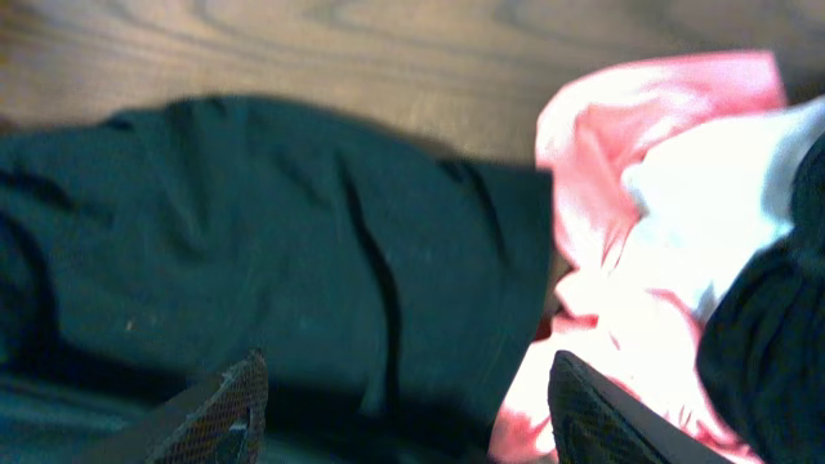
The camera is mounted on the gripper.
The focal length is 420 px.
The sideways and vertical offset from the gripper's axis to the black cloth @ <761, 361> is 15.7 cm to the right and 5.9 cm down.
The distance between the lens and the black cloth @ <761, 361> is 18.4 cm.
